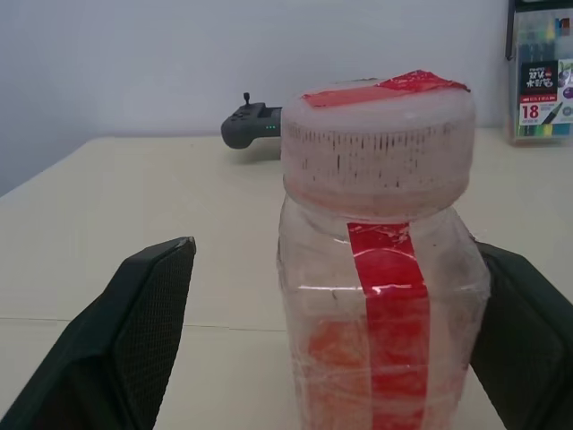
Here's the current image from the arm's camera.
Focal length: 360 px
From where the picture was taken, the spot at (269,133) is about 425 mm away.
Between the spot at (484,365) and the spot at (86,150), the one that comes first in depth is the spot at (484,365).
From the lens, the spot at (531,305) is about 64 mm away.
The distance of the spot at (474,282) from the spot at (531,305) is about 11 mm.
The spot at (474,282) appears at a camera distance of 73 mm.
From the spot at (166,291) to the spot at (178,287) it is 7 mm.
